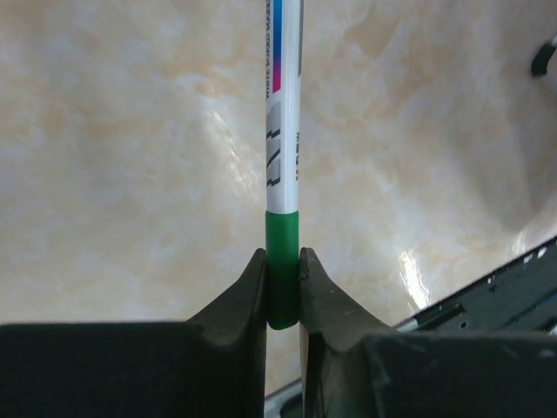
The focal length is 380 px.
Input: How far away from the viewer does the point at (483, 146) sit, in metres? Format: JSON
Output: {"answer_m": 0.307}
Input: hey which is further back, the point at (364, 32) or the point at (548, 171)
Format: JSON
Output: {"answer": "point at (548, 171)"}
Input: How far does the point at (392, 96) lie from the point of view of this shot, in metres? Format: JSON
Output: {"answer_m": 0.272}
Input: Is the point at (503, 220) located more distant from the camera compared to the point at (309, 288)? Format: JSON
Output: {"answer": true}
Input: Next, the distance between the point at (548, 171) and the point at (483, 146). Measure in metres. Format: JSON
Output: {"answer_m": 0.084}
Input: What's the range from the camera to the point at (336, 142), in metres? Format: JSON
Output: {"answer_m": 0.271}
